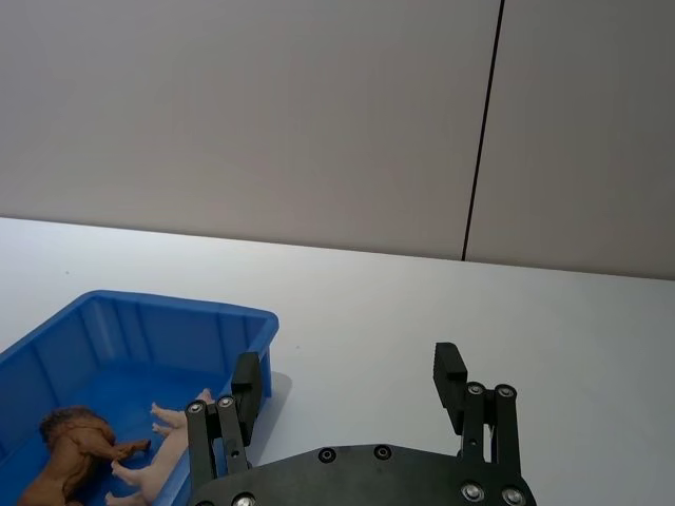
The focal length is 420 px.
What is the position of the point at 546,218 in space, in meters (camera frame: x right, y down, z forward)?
(0.265, -0.044, 0.522)

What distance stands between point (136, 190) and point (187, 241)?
11.2 cm

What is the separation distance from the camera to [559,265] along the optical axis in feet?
1.795

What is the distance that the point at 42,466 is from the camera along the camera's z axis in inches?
11.33

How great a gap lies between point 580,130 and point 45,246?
0.712 metres

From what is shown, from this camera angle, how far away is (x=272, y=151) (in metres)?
0.548

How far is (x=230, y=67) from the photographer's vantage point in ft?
1.661

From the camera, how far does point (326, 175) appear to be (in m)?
0.551

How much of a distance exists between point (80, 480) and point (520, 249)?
519mm

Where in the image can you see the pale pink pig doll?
(174,450)

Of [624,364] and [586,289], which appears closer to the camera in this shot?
[624,364]

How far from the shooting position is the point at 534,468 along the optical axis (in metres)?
0.294

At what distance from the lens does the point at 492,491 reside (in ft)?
0.299

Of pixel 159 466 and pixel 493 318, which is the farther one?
pixel 493 318

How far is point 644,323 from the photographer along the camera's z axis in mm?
440

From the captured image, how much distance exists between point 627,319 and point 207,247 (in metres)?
0.524

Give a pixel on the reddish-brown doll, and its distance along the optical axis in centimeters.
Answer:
[69, 454], 26.1 centimeters

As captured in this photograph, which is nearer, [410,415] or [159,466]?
[159,466]

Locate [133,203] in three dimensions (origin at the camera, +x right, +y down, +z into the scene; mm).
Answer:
(-307, -75, 626)
